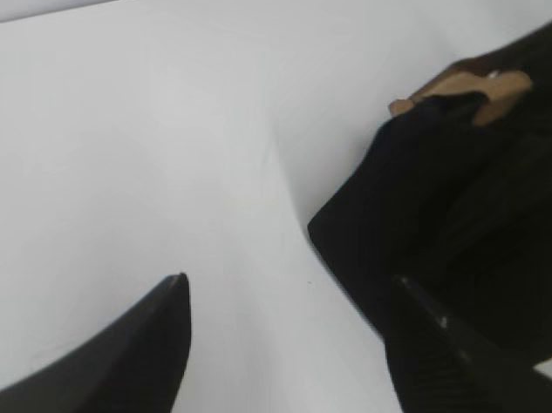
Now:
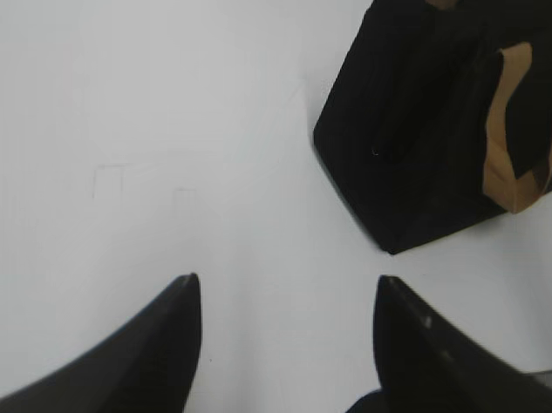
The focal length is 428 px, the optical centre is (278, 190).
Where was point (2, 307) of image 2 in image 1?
out of view
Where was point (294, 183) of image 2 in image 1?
[300, 307]
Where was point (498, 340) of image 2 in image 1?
out of view
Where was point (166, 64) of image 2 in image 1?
[73, 170]
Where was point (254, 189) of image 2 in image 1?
[253, 336]
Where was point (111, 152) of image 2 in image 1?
[46, 346]
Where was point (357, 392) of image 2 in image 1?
out of view
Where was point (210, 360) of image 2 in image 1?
out of view
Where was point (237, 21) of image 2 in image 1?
[146, 66]
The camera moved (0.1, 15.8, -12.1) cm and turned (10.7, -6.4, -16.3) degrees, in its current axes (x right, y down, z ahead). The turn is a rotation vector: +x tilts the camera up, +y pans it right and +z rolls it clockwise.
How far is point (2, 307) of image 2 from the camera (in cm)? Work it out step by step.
Match in image 1: out of view, so can't triangulate
Depth ≈ 33.1 cm
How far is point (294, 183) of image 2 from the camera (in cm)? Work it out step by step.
Match in image 1: (300, 307)
Lens distortion: small
Without the rotation = (300, 307) rotated by (-10.7, 6.4, 16.3) degrees = (303, 408)
Disparity in y = 408 − 183 = 225 px
Pixels from centre = 408 − 190 = 218 px
Depth = (focal length × move down − pixels from centre × move ahead) ÷ disparity = (428 × 15.8 − 218 × (-12.1)) ÷ 225 = (6762.4 − (-2637.8)) ÷ 225 = 9400.2 ÷ 225 = 41.8 cm
